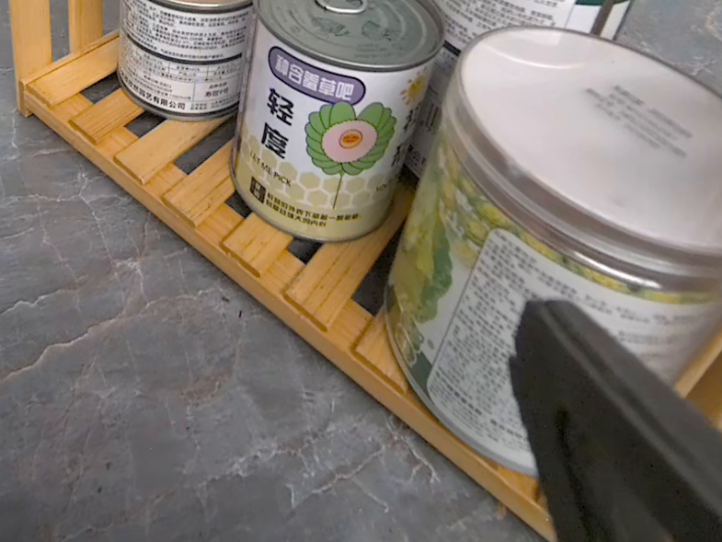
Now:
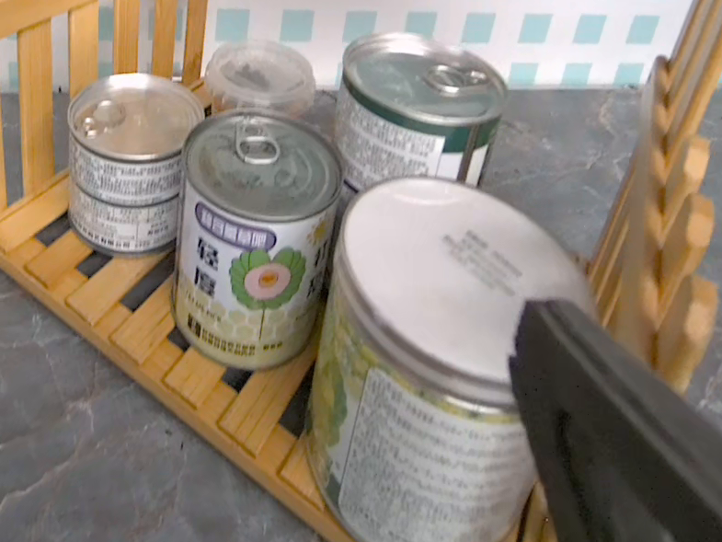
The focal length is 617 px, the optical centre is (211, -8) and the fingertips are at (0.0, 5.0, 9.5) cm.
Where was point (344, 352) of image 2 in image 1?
[453, 214]
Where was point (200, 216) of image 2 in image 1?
[275, 64]
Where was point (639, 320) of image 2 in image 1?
out of view
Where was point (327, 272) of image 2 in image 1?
[423, 134]
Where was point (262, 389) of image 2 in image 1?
[334, 261]
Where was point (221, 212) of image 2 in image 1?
[301, 56]
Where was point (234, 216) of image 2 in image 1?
[317, 62]
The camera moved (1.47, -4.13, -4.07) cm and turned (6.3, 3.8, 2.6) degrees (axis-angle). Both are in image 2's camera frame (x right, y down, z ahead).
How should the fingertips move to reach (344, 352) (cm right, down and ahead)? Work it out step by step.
Match in image 1: (453, 214)
Lens distortion: small
Without the rotation = (453, 214) rotated by (-6.3, -3.8, -2.6) degrees = (428, 277)
Shift in x = 428 − 344 = 84 px
Pixels from centre = 428 − 211 = 217 px
Depth = (focal length × move right − pixels from centre × move ahead) / shift = (617 × 1.47 − 217 × (-4.07)) / 84 = (906.99 − (-883.19)) / 84 = 1790.18 / 84 = 21.3 cm
Right of the camera ≈ 4.6 cm
Down from the camera ≈ 11.7 cm
Offset = (right, down, depth) − fingertips = (4.6, 11.7, 21.3) − (0.0, 5.0, 9.5) = (4.6, 6.7, 11.8) cm
Is that point where the fingertips would close? no
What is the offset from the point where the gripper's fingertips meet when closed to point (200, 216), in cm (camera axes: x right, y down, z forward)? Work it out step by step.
Match in image 1: (275, 64)
Lens distortion: small, but non-square pixels can throw off triangulation
Depth by eye ≈ 26.6 cm
Right of the camera ≈ -0.5 cm
Down from the camera ≈ 9.1 cm
Offset = (right, down, depth) − fingertips = (-0.5, 9.1, 26.6) − (0.0, 5.0, 9.5) = (-0.5, 4.1, 17.1) cm
Is that point where the fingertips would close? no
